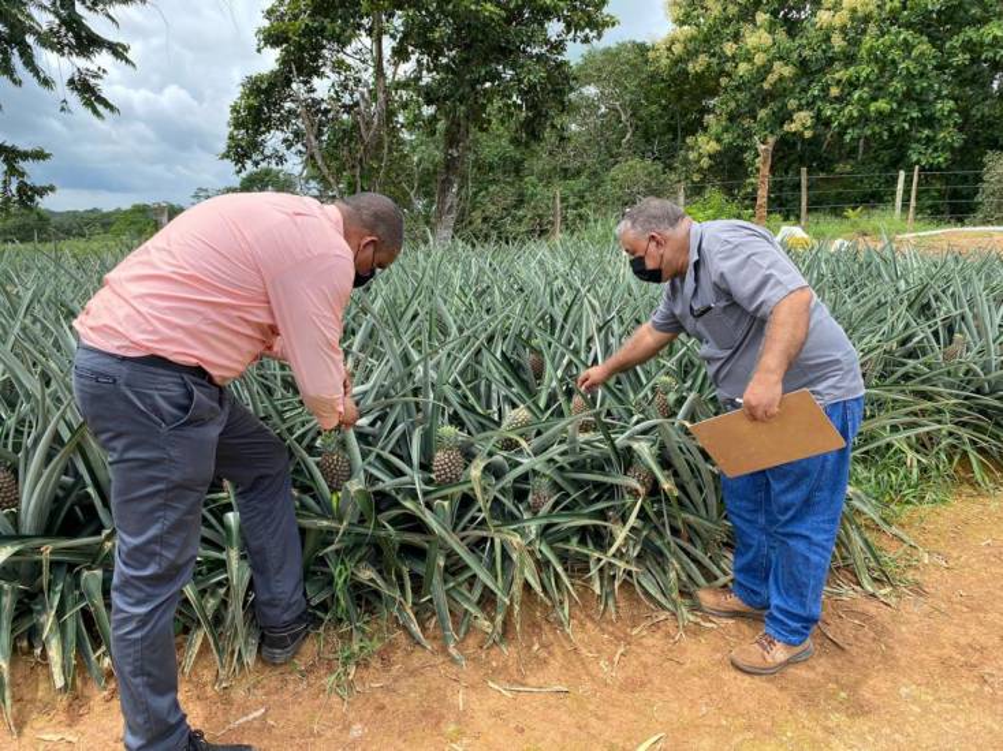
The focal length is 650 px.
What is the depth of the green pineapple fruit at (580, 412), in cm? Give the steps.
Edges: (576, 393), (587, 432)
True size ~ 15.1 cm
Size in the image = sqrt((587 - 576)**2 + (432 - 393)**2) = 41 px
Distance = focal length * true size / size in the image = 650 * 15.1 / 41 = 239.4 cm
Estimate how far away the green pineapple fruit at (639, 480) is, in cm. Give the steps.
Edges: (639, 462), (639, 496)
True size ~ 11.6 cm
Size in the image = 496 - 462 = 34 px
Distance = focal length * true size / size in the image = 650 * 11.6 / 34 = 221.8 cm
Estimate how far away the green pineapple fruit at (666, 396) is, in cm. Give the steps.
Edges: (668, 374), (662, 417)
True size ~ 16.7 cm
Size in the image = sqrt((668 - 662)**2 + (417 - 374)**2) = 43 px
Distance = focal length * true size / size in the image = 650 * 16.7 / 43 = 252.4 cm
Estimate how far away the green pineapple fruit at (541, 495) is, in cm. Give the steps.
Edges: (543, 475), (536, 514)
True size ~ 13.2 cm
Size in the image = sqrt((543 - 536)**2 + (514 - 475)**2) = 40 px
Distance = focal length * true size / size in the image = 650 * 13.2 / 40 = 214.5 cm
